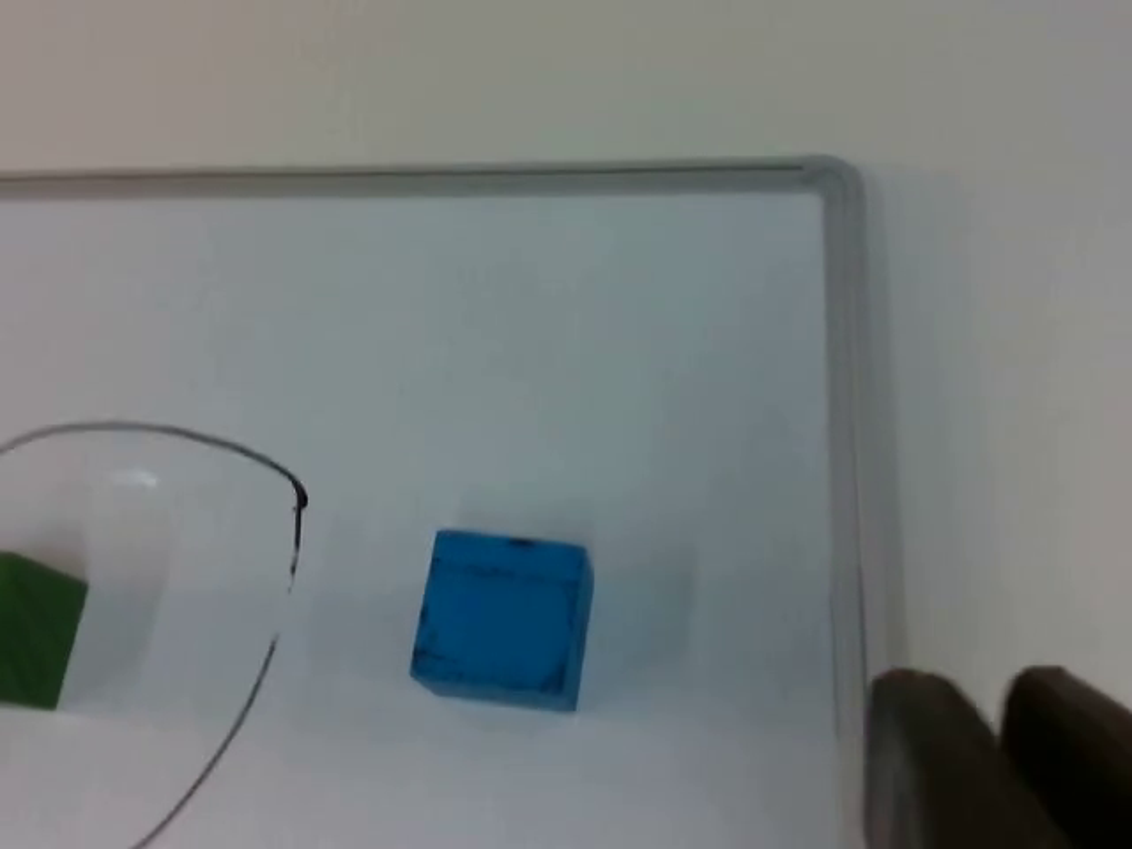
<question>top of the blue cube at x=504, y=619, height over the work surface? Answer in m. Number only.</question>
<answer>0.051</answer>
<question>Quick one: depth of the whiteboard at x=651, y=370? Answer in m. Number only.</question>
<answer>0.427</answer>
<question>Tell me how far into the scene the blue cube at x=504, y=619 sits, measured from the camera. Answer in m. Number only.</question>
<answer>0.342</answer>
